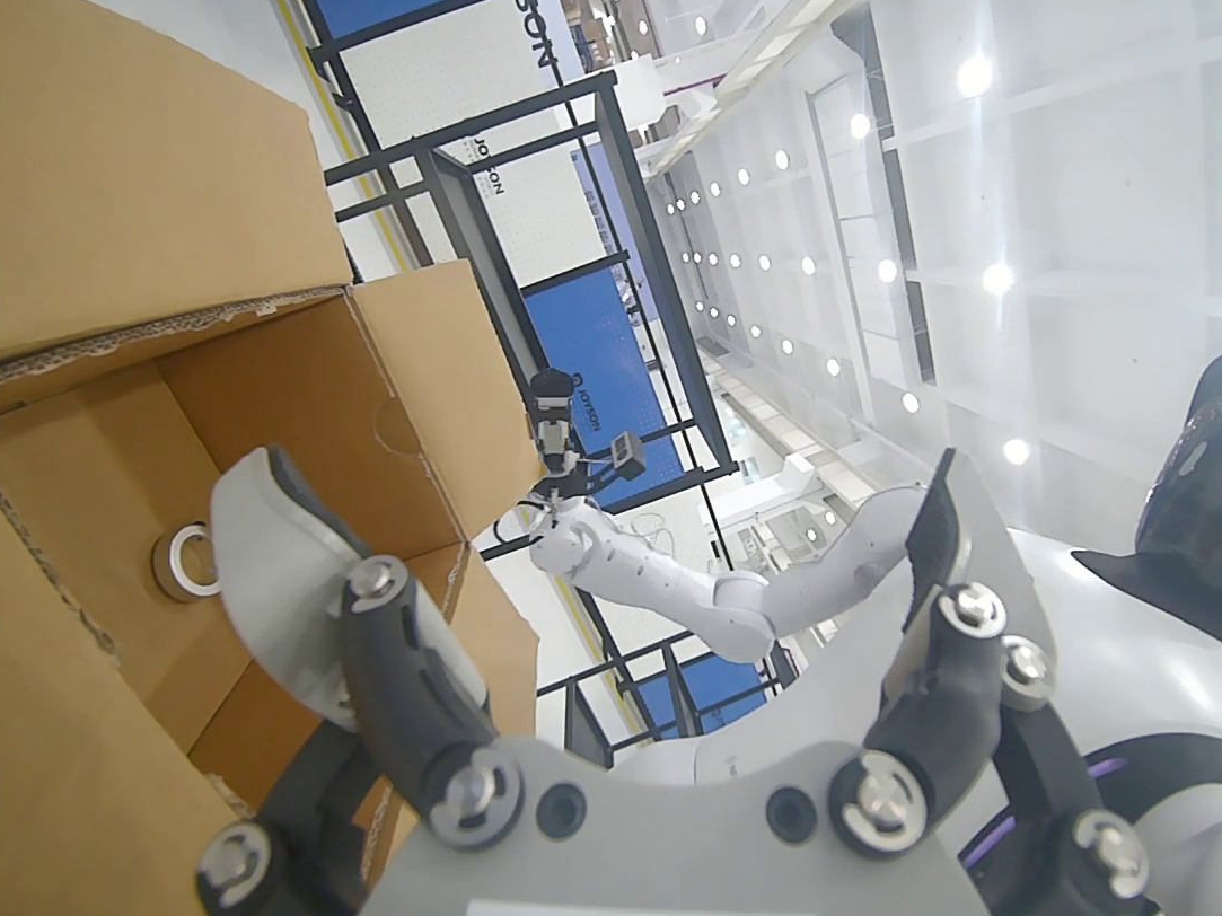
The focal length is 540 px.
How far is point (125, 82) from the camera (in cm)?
18.5
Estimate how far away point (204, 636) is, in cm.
34.5
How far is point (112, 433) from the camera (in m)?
0.322
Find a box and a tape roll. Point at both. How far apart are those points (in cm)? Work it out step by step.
Box: at (175, 320), depth ≈ 21.3 cm
Tape roll: at (175, 581), depth ≈ 32.4 cm
Difference across the image ≈ 17.8 cm
Depth difference = 32.4 - 21.3 = 11.1 cm
Straight-line distance = √(difference across the image² + depth difference²) = √(17.8² + 11.1²) = 21.0 cm
